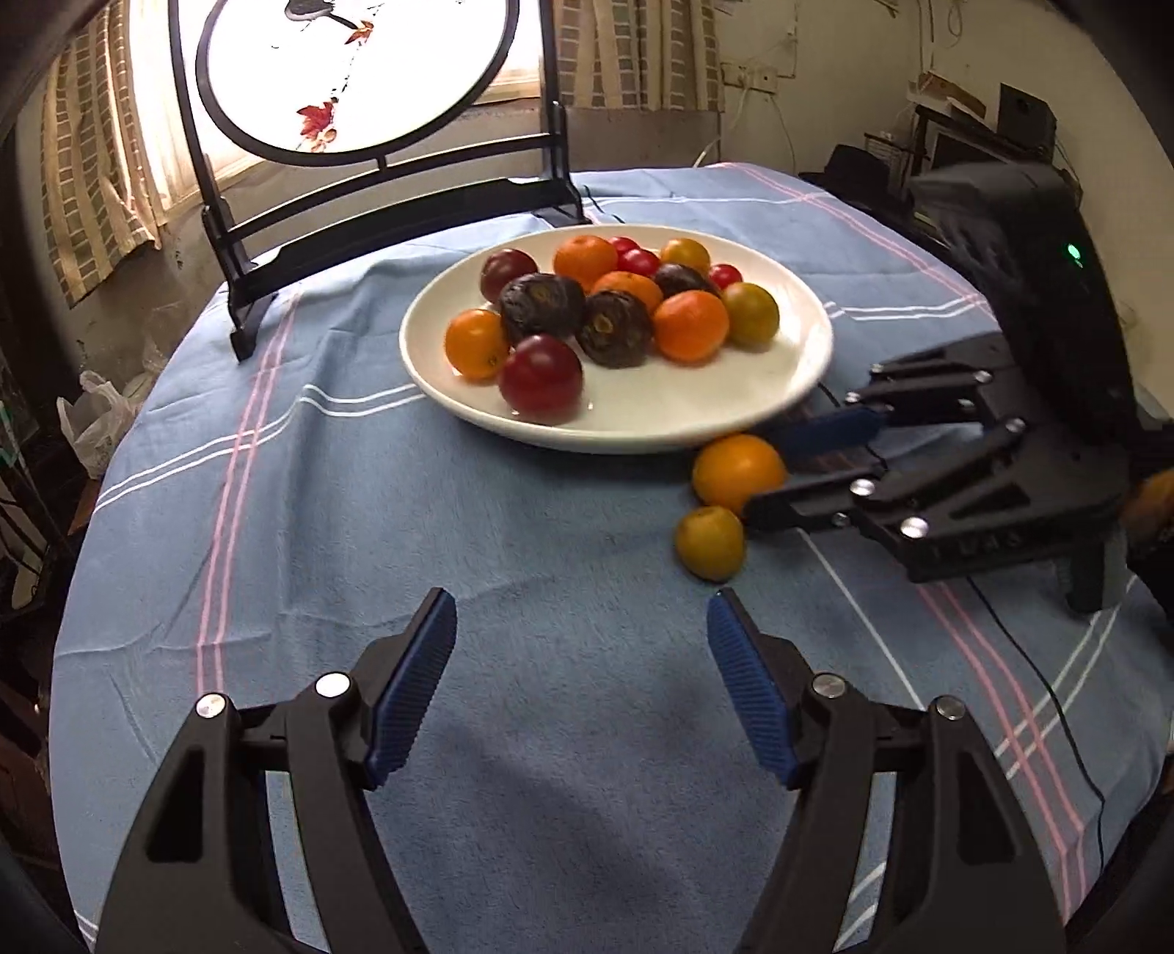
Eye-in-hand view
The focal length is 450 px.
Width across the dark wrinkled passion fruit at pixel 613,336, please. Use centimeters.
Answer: approx. 3.7 centimeters
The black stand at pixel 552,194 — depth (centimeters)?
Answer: approx. 39.4 centimeters
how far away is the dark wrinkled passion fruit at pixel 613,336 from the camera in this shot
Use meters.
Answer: approx. 0.226 meters
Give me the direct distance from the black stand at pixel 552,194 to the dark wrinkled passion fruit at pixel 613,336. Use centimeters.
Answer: approx. 27.9 centimeters
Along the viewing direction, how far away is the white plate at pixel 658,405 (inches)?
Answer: approx. 8.7 inches
